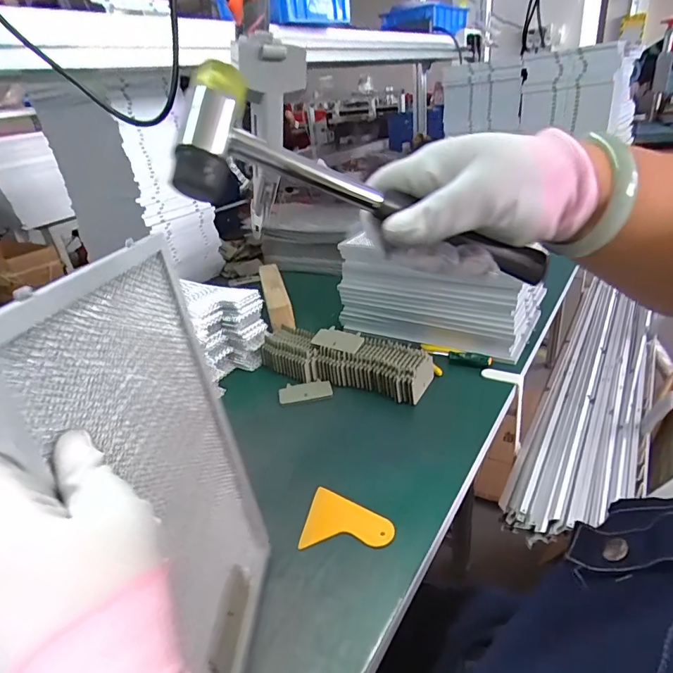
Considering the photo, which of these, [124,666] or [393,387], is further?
[393,387]

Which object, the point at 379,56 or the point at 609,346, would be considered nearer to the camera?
the point at 609,346

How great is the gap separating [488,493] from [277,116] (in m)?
1.307

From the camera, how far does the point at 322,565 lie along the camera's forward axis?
0.471 meters

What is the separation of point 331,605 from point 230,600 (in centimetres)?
10.2

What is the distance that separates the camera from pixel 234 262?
4.245 feet

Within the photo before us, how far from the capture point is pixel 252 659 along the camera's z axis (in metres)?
0.396

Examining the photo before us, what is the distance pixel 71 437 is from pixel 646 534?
29.7cm

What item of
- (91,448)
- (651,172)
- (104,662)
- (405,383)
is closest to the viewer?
(104,662)

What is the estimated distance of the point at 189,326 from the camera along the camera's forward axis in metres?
0.385

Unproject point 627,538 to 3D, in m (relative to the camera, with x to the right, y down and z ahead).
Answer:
(0.158, 0.110, 0.248)

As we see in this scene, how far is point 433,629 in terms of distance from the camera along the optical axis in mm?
526

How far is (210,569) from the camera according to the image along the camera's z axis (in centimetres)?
40.4

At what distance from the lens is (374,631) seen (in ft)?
1.359

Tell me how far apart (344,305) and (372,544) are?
1.662 feet

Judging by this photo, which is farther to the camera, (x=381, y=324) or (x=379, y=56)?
(x=379, y=56)

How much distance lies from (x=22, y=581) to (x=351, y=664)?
31.8cm

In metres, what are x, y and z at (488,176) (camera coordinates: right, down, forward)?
(0.075, -0.078, 0.224)

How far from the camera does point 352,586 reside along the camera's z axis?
45.0 centimetres

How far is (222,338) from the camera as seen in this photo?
81.3cm

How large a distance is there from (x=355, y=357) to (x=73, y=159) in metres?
0.935

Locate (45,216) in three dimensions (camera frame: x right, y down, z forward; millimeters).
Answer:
(-1341, -553, 2109)

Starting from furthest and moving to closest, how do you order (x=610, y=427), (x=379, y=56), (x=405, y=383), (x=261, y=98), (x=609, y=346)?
(x=379, y=56)
(x=609, y=346)
(x=610, y=427)
(x=405, y=383)
(x=261, y=98)
